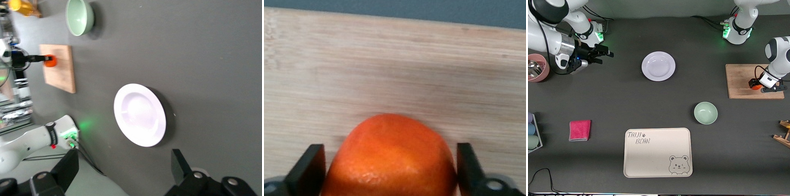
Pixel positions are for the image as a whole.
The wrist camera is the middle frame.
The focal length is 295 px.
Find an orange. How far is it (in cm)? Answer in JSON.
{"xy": [388, 174], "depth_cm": 12.7}
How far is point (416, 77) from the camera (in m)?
0.17
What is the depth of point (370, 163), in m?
0.13
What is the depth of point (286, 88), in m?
0.17
